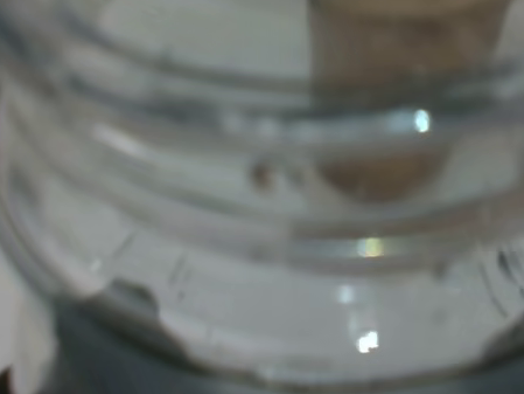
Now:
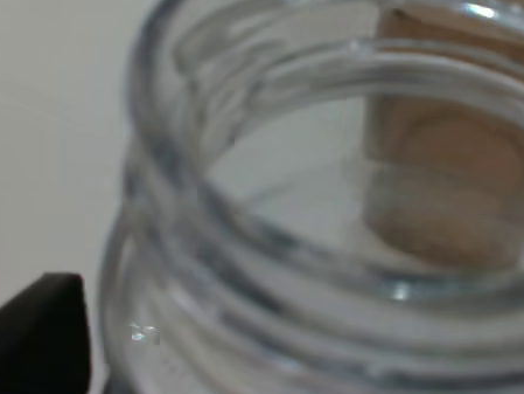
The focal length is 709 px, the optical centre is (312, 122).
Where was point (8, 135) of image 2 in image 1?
out of view
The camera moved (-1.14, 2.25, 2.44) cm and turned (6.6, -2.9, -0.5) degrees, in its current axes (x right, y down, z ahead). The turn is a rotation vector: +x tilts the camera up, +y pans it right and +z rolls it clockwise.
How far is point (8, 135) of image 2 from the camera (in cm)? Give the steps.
In image 1: out of view, so can't triangulate
Depth ≈ 25.3 cm
